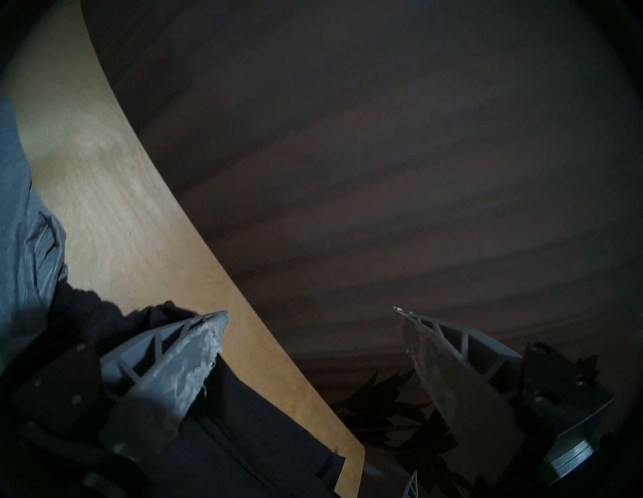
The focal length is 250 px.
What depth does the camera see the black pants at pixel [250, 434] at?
Approx. 0.233 meters.

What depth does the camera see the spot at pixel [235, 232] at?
Approx. 0.941 meters.

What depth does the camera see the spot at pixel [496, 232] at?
Approx. 0.668 meters.

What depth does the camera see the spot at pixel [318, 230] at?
Approx. 0.836 meters.

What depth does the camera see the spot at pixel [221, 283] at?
Approx. 0.278 meters.

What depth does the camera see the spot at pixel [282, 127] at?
Approx. 0.677 meters.

